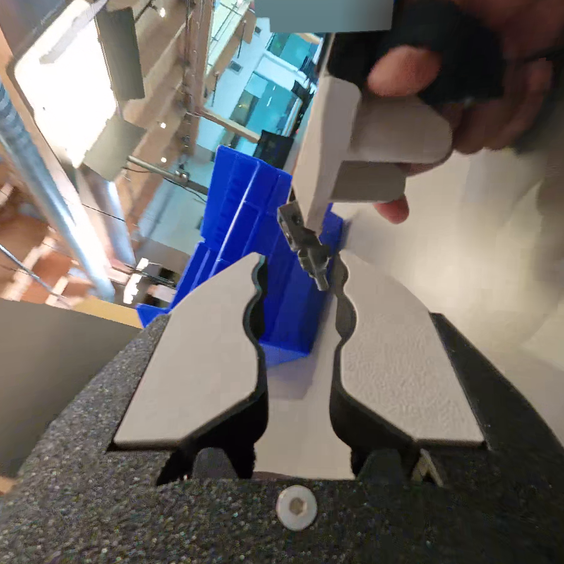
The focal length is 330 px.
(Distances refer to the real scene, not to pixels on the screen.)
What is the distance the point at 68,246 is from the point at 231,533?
200.99 inches

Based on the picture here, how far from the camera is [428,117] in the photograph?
0.436 ft

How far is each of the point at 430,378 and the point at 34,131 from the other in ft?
13.190

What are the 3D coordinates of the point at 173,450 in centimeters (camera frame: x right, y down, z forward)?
(-2.0, 3.1, 6.3)

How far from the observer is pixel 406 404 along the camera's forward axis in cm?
6.8

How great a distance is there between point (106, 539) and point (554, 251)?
172mm

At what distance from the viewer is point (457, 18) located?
117 millimetres

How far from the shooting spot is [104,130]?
848 mm

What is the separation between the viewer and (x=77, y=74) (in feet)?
2.210

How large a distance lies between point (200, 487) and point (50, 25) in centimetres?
80.3

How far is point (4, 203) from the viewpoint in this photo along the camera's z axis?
4.001m

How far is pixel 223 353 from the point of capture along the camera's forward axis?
83 mm

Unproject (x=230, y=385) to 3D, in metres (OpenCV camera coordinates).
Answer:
(-0.011, 0.023, 0.074)

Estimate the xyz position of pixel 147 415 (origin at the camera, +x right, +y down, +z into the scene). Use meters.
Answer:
(-0.027, 0.027, 0.069)

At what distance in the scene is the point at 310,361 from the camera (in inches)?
13.77

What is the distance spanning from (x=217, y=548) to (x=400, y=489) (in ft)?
0.091

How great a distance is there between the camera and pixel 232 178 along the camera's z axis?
437 mm
